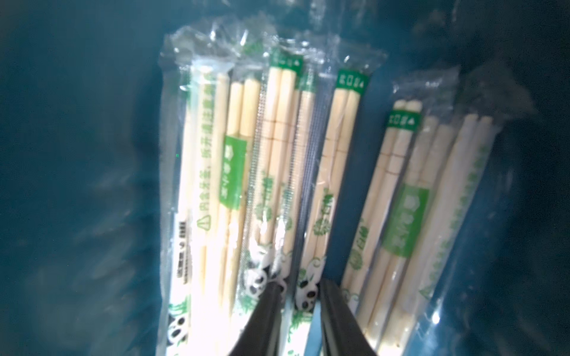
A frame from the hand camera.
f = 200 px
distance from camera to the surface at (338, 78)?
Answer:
74 millimeters.
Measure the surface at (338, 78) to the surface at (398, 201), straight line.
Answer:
50 millimeters.
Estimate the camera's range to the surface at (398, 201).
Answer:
80 millimeters.
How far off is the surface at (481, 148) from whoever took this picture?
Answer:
73 millimeters.
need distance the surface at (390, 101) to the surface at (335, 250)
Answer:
62 millimeters.
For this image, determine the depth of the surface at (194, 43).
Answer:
75 millimeters.
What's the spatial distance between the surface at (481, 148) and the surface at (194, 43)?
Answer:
112 millimeters.
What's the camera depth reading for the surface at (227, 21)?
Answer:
72 millimeters.
